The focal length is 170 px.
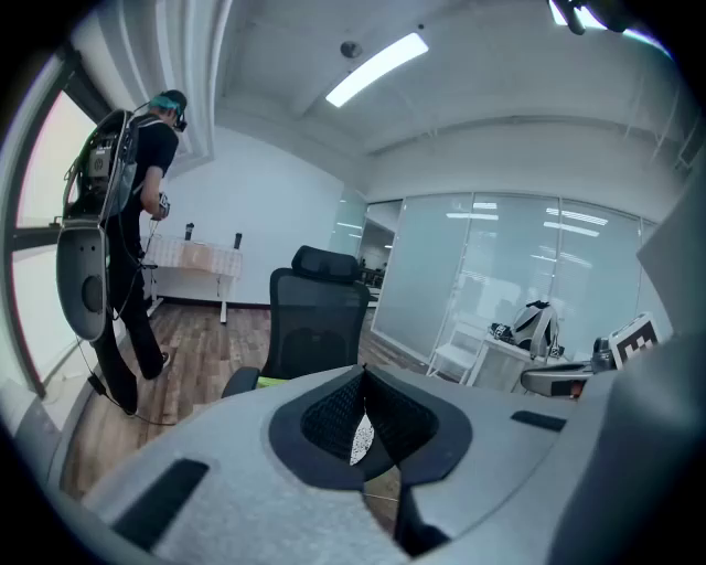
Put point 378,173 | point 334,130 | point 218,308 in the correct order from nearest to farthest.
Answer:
1. point 218,308
2. point 334,130
3. point 378,173

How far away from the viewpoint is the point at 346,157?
2678 mm

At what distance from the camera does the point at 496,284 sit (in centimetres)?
152.9

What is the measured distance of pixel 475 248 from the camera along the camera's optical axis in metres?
1.732

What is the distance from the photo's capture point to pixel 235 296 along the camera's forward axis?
2086 mm

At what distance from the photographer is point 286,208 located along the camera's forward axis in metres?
2.243

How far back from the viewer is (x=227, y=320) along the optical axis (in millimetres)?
1791

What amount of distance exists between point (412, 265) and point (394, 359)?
1.329 metres

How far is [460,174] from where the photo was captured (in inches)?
72.76

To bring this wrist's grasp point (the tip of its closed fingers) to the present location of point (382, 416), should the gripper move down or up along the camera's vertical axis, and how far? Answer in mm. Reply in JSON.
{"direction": "down", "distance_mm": 27}

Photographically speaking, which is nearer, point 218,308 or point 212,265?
point 212,265

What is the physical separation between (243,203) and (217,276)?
1.040m

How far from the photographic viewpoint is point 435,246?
2.132 metres

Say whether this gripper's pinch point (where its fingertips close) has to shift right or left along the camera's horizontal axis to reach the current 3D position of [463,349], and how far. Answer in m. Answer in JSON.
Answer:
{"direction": "right", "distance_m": 1.178}

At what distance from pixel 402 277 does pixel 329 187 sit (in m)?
1.950

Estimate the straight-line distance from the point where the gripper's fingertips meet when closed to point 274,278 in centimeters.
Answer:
75.8

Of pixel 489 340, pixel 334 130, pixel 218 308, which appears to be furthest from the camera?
pixel 334 130

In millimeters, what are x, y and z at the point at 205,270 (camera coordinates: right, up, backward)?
(-1669, 135, -1445)

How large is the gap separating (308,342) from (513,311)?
196.0cm

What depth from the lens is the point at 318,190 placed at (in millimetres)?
2495

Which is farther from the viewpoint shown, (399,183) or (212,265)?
(399,183)

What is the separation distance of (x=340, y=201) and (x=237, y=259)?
1977 millimetres

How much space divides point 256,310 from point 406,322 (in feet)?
7.457

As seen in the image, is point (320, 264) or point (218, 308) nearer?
point (320, 264)

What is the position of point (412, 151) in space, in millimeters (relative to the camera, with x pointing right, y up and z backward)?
(946, 2345, -2446)

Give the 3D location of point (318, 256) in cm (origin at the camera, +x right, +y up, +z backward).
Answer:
(-21.4, 14.1, -86.2)

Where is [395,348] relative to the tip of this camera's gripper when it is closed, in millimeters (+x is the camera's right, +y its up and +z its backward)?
(529, -899, -2213)
